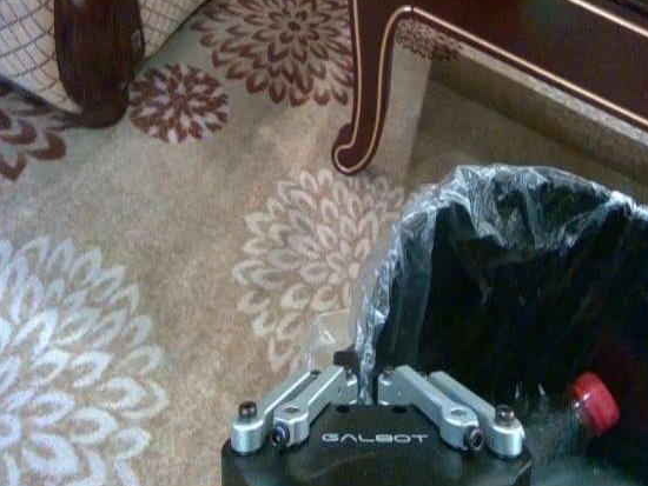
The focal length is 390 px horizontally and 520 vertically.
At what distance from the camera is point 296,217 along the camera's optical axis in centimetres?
77.6

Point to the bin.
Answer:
(527,303)

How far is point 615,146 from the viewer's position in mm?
1138

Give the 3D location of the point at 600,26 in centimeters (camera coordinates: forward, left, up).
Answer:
(54.2, -41.5, 24.4)

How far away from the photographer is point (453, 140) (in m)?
0.992

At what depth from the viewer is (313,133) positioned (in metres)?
0.906

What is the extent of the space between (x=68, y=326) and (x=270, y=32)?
75.9 cm

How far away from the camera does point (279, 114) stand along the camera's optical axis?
0.918 metres

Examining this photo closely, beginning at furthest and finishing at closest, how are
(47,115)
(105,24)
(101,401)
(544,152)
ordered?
(544,152) → (47,115) → (105,24) → (101,401)

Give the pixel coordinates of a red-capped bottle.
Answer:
[584,408]

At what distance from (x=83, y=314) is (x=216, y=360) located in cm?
21.1

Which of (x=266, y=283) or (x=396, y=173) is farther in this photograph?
(x=396, y=173)

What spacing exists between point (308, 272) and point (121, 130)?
0.452 m

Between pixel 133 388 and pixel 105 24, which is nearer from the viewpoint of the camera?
pixel 133 388

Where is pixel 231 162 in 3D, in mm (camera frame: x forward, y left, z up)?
(816, 194, 129)

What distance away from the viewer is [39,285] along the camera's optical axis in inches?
24.34

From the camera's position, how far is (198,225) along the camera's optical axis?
2.387 feet

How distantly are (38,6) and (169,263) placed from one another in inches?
14.17

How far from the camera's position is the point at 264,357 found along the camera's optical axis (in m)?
0.626
